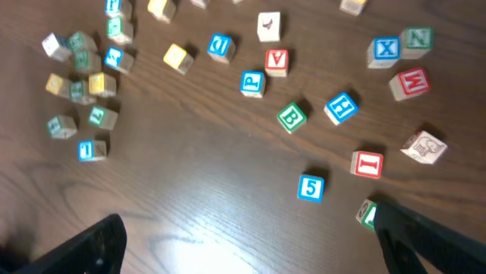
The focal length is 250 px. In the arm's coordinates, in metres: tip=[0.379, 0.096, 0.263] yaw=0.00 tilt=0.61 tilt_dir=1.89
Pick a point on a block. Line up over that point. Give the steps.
Block: pixel (424, 148)
Going straight down, the gripper lands at: (281, 187)
Error right in the image: about 0.172 m
Error up in the image: about 0.051 m
Image right, in the arm's axes = (cos(yaw), sin(yaw)) = (cos(0.00), sin(0.00)) = (1.000, 0.000)
Image up, in the arm's axes = (-sin(yaw), cos(yaw)) = (0.000, 1.000)
Move = error right * image right + error up * image up = 0.172 * (1.000, 0.000) + 0.051 * (0.000, 1.000) = (0.172, 0.051) m
Target = tip + move = (0.379, 0.096) + (0.172, 0.051) = (0.551, 0.147) m
Distance to move = sqrt(0.172^2 + 0.051^2) = 0.179 m
Lined up already (within 0.02 m)? 0.179 >= 0.02, so no
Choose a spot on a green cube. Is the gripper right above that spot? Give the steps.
Green cube: pixel (291, 117)
Going straight down, the gripper lands at: (281, 187)
Error right in the image: about 0.016 m
Error up in the image: about 0.094 m
Image right, in the arm's axes = (cos(yaw), sin(yaw)) = (cos(0.00), sin(0.00)) = (1.000, 0.000)
Image up, in the arm's axes = (-sin(yaw), cos(yaw)) = (0.000, 1.000)
Move = error right * image right + error up * image up = 0.016 * (1.000, 0.000) + 0.094 * (0.000, 1.000) = (0.016, 0.094) m
Target = tip + move = (0.379, 0.096) + (0.016, 0.094) = (0.395, 0.190) m
Distance to move = sqrt(0.016^2 + 0.094^2) = 0.095 m
Lined up (within 0.02 m)? 0.095 >= 0.02, so no
